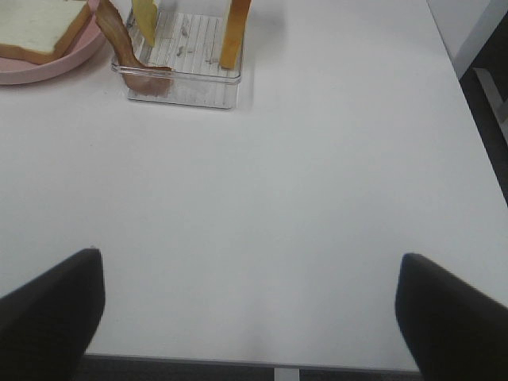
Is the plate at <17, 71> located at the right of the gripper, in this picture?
No
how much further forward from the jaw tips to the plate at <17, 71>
325 millimeters
